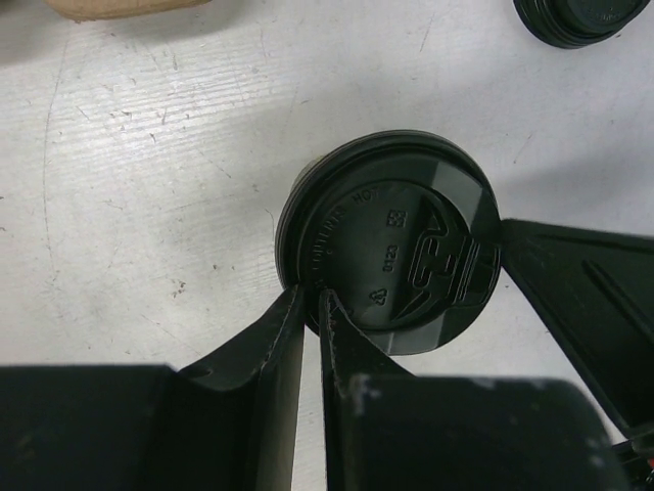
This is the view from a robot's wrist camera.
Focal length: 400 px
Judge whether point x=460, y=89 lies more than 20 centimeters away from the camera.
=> yes
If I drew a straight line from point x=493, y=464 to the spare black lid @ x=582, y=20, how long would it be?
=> 28 centimeters
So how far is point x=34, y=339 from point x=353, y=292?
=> 22 centimeters
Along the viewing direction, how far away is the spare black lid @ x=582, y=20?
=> 23 centimeters
